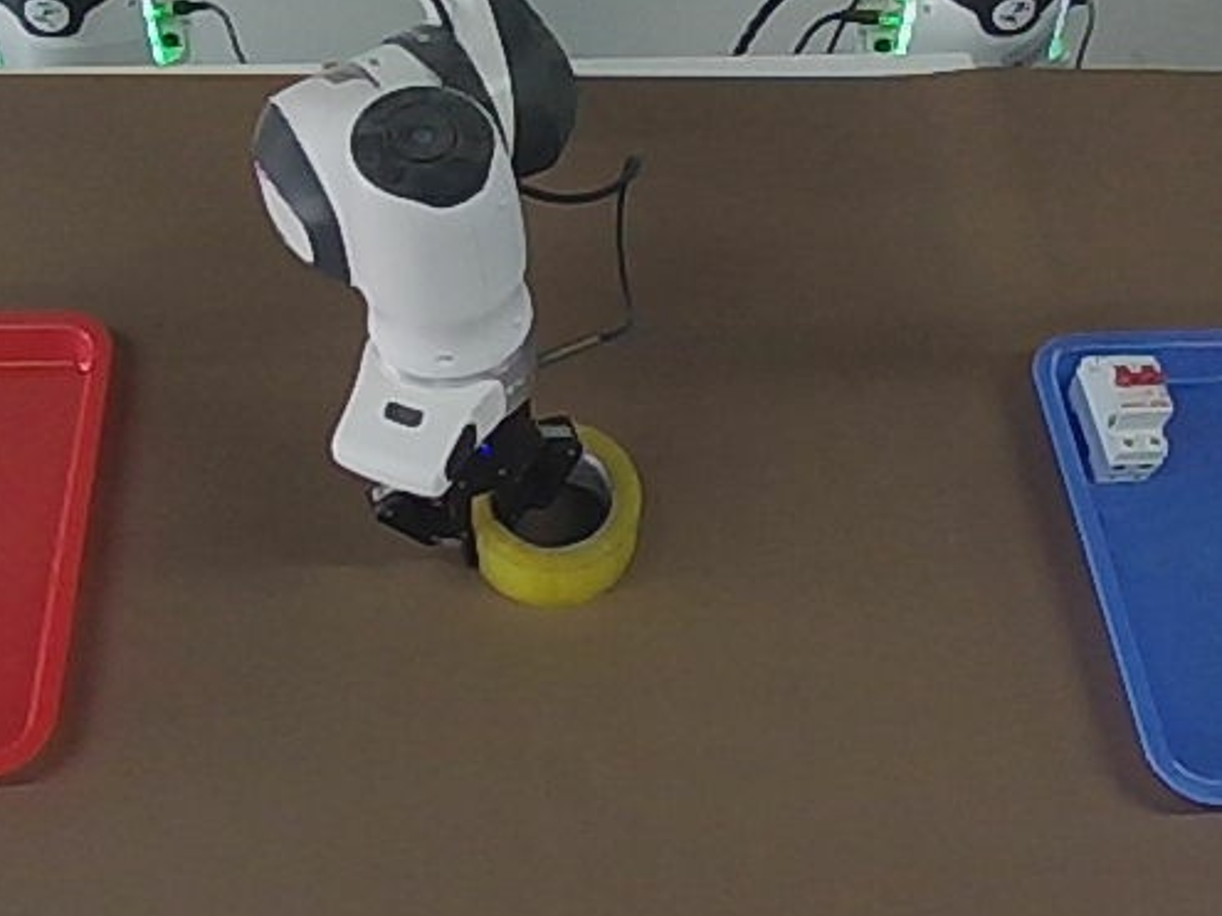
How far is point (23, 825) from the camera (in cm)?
87.7
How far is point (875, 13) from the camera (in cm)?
144.3
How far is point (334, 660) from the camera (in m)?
0.941
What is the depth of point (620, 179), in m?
1.194
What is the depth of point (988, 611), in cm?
97.0
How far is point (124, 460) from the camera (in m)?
1.020
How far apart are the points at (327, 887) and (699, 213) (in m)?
0.568
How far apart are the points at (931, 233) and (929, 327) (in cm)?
9.3
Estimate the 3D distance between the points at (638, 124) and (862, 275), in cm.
22.3
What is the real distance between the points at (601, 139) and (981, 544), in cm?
43.9
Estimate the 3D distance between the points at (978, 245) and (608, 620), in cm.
42.5
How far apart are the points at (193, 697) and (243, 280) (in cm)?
32.9
